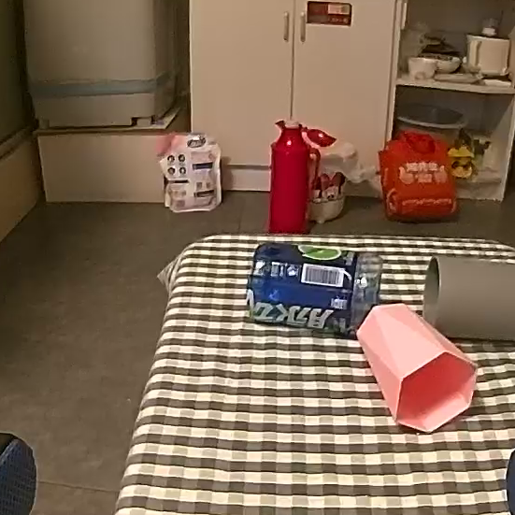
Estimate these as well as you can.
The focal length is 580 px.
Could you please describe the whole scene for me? This is an indoor room with a dark floor and a covered table in the foreground, where several items are lying on their sides. Behind it are pale cabinets, open shelves holding dishes, and various bags and containers on the floor.
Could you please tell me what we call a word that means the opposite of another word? An antonym
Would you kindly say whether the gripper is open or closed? It looks open
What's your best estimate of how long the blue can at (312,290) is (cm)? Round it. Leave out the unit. 11
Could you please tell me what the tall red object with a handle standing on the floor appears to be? A thermos flask
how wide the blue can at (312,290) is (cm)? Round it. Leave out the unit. 8
